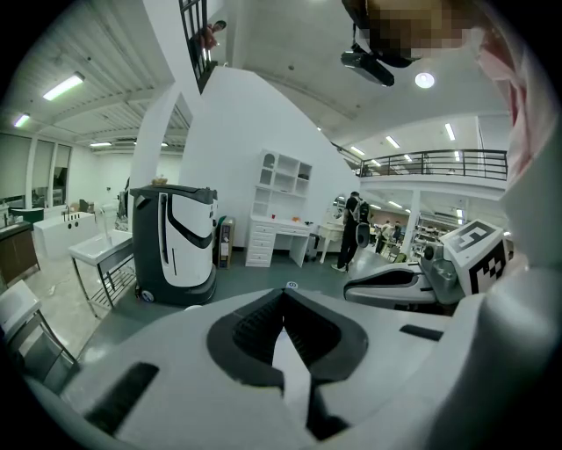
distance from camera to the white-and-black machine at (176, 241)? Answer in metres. Approximately 0.846 metres.
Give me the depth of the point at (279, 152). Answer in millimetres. The camera is 2255 millimetres from the point at (279, 152).
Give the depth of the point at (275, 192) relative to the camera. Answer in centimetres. The depth is 230.5 centimetres.
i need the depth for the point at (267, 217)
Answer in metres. I'd estimate 2.266 metres.
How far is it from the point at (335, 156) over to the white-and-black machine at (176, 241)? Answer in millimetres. Close to 3200 millimetres.
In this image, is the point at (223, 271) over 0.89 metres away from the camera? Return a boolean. true
